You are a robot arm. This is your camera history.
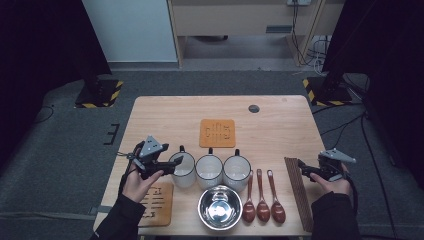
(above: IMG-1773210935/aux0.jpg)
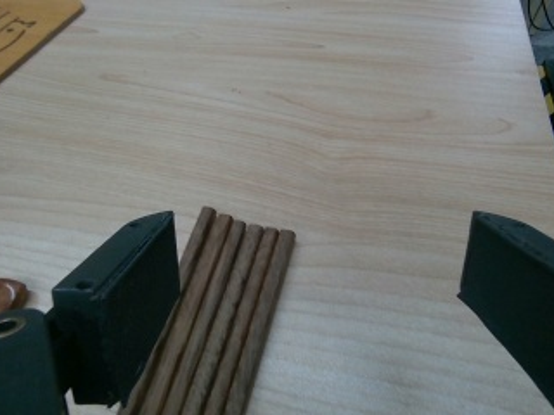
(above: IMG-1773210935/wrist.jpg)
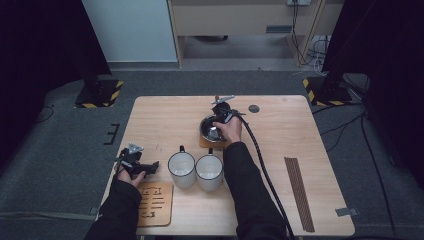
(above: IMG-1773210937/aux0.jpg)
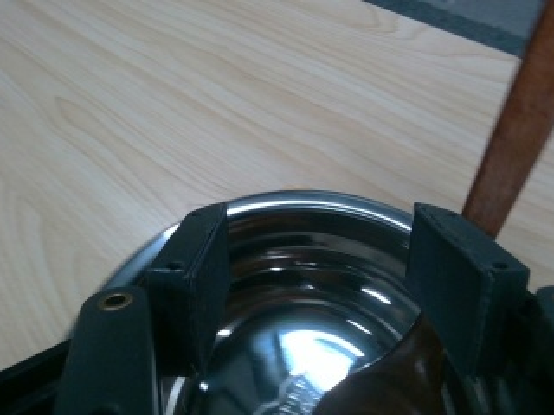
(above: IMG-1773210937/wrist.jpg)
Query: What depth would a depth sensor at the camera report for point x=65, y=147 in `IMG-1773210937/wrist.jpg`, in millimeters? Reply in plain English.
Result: Estimated at 212mm.
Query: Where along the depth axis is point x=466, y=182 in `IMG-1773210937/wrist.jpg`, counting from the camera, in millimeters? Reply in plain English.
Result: Maybe 177mm.
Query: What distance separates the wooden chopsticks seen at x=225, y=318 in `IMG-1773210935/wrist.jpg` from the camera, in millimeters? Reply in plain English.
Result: 142mm.
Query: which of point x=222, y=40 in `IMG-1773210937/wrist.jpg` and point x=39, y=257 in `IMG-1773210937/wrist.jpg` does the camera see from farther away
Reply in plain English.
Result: That's point x=222, y=40 in `IMG-1773210937/wrist.jpg`.
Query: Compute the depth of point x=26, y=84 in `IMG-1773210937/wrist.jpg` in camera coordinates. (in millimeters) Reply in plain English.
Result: That's 244mm.
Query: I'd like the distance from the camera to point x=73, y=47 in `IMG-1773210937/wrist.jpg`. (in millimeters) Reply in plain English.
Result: Point x=73, y=47 in `IMG-1773210937/wrist.jpg` sits about 258mm away.
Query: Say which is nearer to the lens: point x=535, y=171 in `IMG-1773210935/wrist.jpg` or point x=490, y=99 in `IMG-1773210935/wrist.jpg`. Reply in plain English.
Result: Point x=535, y=171 in `IMG-1773210935/wrist.jpg` is closer.
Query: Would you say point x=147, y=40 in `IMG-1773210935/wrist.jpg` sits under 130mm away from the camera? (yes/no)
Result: no
